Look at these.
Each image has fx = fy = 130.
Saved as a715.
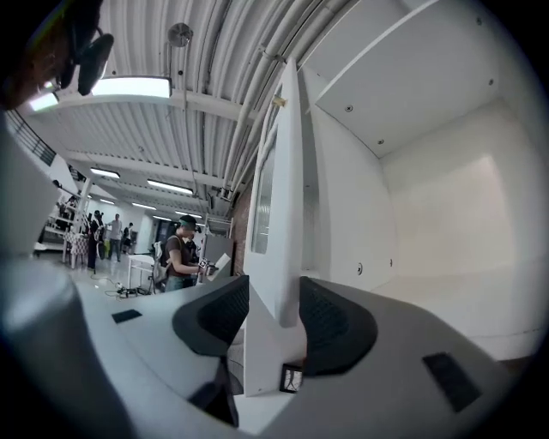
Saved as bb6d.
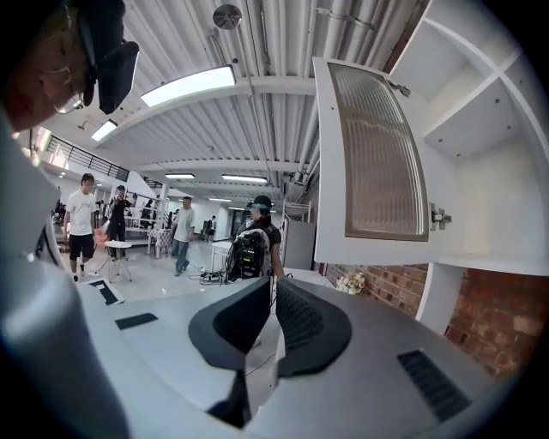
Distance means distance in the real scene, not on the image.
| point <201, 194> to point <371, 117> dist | 502.0 cm |
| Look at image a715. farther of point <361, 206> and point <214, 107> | point <214, 107> |
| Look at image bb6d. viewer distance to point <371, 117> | 21.5 cm |
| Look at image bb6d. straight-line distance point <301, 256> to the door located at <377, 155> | 219.5 cm |
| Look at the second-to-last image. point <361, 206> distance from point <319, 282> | 14.3 cm |
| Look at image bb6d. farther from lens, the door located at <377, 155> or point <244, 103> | point <244, 103> |
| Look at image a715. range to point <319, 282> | 8.3 cm |
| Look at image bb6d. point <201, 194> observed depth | 428.5 cm |
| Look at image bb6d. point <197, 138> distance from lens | 216.5 cm |
